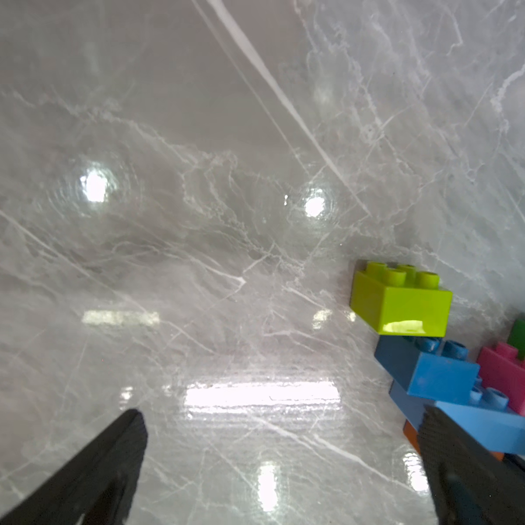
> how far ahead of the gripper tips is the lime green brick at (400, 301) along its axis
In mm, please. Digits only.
39
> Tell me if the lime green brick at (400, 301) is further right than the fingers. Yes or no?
yes
